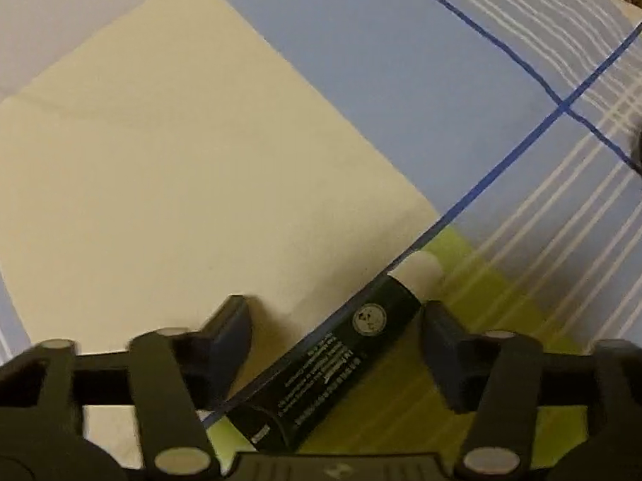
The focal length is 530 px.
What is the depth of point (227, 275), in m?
0.17
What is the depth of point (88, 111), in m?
0.20
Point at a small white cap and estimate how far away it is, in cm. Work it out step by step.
Location: (420, 270)
Edges: (403, 258), (436, 287)
Size in the image = sqrt((436 - 403)^2 + (287 - 258)^2) = 44 px
Actual size: about 1.5 cm
Distance from the camera = focal length * actual size / size in the image = 530 * 1.5 / 44 = 18.1 cm
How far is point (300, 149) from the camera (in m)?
0.19
